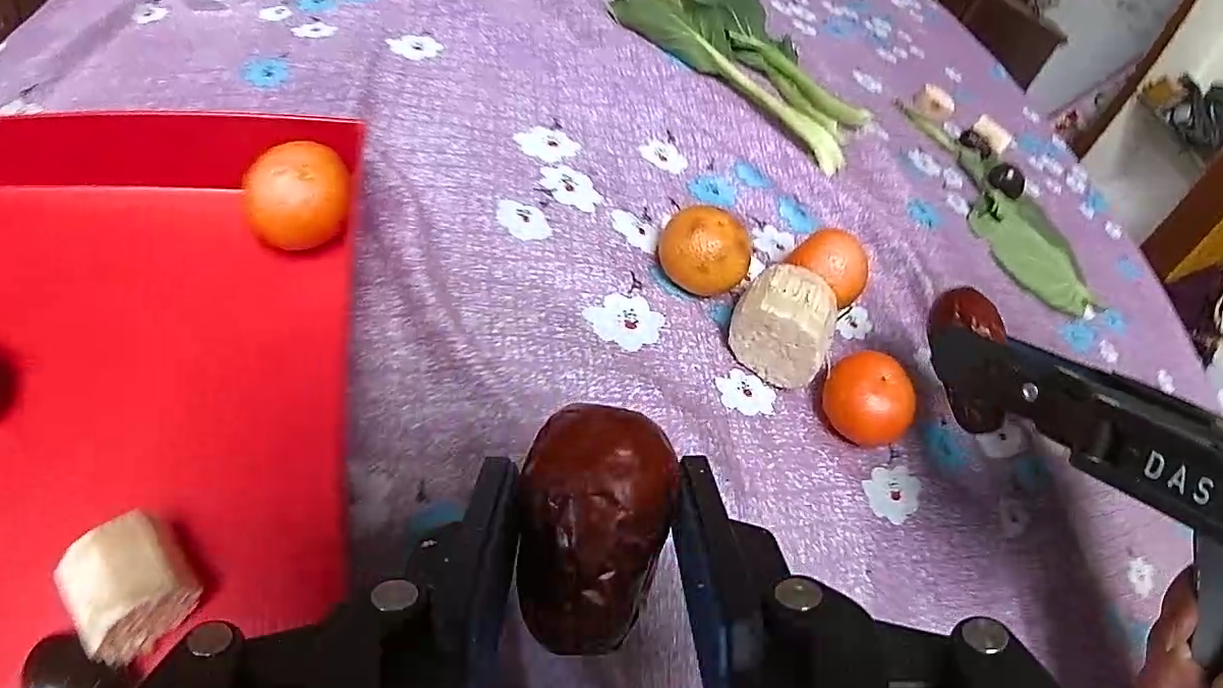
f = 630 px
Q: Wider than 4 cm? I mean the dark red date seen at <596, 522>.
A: no
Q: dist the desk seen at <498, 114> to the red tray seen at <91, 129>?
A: 16.9 cm
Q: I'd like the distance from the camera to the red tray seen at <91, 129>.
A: 15.3 cm
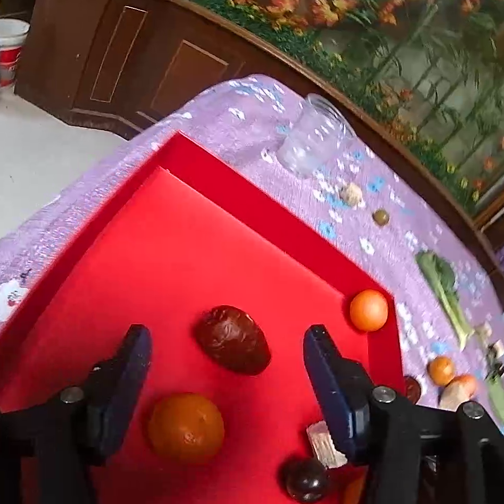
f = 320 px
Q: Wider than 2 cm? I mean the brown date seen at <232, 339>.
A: yes
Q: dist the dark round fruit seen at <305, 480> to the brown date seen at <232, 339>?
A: 8.5 cm
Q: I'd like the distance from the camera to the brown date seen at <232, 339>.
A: 15.5 cm
